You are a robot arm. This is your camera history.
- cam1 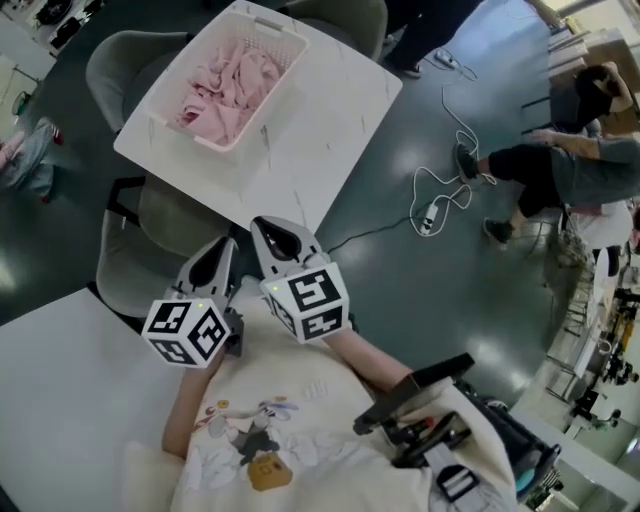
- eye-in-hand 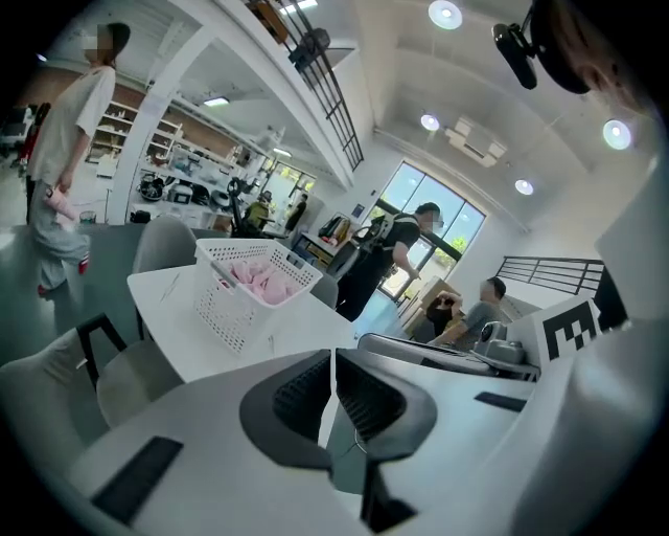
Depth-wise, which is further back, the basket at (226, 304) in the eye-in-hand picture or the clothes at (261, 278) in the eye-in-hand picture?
the clothes

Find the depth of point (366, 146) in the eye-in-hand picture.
around 4478 millimeters

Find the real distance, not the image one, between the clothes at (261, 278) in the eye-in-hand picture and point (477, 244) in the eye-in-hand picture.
around 6035 millimeters

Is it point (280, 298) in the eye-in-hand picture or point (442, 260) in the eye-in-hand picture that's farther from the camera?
point (442, 260) in the eye-in-hand picture

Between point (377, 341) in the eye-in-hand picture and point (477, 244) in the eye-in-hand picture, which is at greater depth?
point (477, 244) in the eye-in-hand picture

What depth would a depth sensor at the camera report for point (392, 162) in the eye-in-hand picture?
around 4515 millimeters

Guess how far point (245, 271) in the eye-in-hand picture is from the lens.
around 463 millimeters

